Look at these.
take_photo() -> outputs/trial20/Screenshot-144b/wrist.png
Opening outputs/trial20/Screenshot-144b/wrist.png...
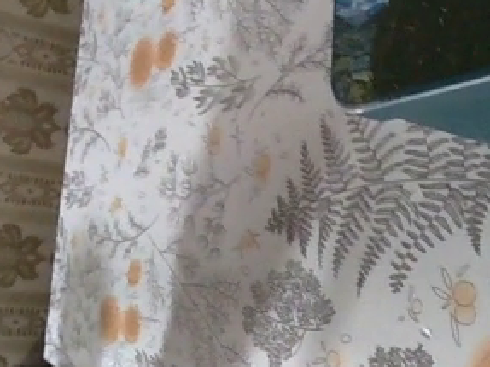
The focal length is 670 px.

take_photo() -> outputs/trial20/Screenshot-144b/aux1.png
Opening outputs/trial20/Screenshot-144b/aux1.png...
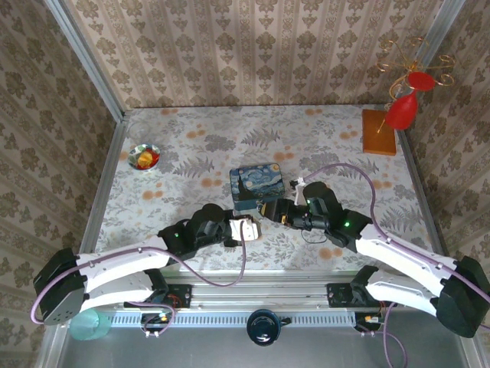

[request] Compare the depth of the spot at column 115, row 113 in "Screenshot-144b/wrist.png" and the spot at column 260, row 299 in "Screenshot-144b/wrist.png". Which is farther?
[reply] The spot at column 115, row 113 in "Screenshot-144b/wrist.png".
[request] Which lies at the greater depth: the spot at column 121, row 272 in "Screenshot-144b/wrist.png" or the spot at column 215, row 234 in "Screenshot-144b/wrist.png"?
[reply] The spot at column 121, row 272 in "Screenshot-144b/wrist.png".
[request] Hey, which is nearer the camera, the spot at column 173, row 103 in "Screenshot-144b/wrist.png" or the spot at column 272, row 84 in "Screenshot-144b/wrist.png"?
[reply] The spot at column 272, row 84 in "Screenshot-144b/wrist.png".
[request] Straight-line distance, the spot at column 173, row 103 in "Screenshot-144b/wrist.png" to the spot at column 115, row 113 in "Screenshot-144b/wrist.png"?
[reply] 10 cm.
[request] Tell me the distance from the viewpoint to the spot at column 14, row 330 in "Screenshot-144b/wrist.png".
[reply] 71 cm.
